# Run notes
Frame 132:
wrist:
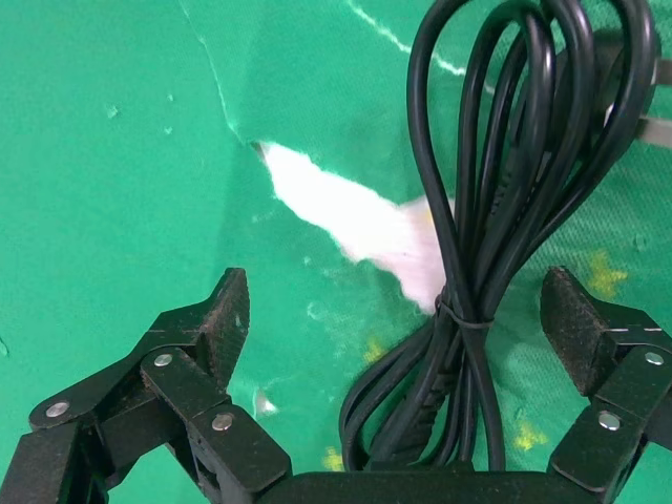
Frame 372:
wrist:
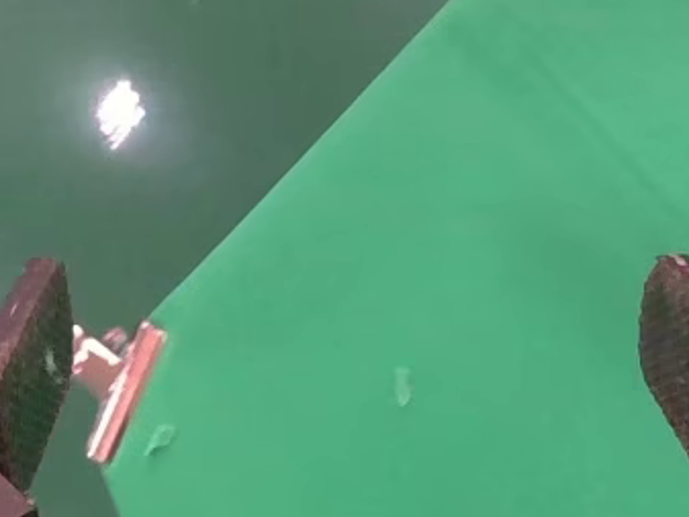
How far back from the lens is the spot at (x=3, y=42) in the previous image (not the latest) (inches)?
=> 9.0 in
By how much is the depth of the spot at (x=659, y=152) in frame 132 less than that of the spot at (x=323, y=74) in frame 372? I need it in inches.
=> 10.4 in
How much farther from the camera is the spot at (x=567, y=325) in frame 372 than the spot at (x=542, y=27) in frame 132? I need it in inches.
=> 8.4 in
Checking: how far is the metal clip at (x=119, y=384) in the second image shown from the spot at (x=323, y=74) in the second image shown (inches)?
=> 7.5 in
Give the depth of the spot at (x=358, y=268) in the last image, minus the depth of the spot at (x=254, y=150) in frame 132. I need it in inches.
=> 7.4 in
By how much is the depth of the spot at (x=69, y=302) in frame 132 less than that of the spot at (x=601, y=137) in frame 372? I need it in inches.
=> 2.2 in
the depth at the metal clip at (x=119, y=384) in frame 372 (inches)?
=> 18.0 in
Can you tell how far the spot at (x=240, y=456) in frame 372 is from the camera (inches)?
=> 16.0 in
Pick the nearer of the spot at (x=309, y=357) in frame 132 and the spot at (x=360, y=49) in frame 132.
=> the spot at (x=360, y=49) in frame 132
